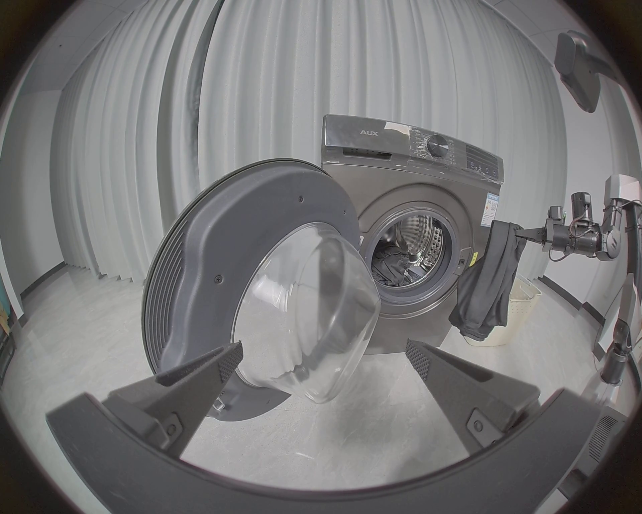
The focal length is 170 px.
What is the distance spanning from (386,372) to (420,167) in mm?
743

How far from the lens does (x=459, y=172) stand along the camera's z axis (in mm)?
379

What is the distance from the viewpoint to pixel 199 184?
2.732 ft

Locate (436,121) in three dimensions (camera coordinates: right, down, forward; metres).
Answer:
(0.693, -0.804, 0.760)

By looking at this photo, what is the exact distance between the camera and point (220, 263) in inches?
5.50

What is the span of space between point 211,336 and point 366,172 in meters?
0.44

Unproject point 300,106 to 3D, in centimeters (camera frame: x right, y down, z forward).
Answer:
(-10.4, -75.9, 71.6)

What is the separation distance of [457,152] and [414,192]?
178 millimetres

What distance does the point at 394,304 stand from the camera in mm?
560

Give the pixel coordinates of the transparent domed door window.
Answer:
(308,308)

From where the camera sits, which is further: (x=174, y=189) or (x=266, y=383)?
(x=174, y=189)

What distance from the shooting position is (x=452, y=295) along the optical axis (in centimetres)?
54.9

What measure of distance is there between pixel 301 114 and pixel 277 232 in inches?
34.91

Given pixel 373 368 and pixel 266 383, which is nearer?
pixel 266 383

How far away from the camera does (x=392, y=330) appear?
0.61m

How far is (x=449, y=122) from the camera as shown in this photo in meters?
0.71

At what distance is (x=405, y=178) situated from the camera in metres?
0.40

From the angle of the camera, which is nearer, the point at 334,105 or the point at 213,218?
the point at 213,218

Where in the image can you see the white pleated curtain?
(268, 80)
